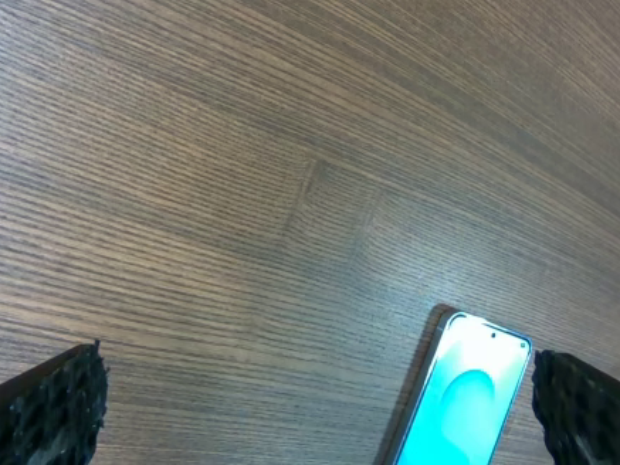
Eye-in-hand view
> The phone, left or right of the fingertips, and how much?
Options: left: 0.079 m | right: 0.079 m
right: 0.079 m
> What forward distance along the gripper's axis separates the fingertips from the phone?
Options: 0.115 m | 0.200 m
0.115 m
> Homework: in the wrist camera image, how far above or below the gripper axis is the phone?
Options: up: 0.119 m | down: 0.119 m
down: 0.119 m
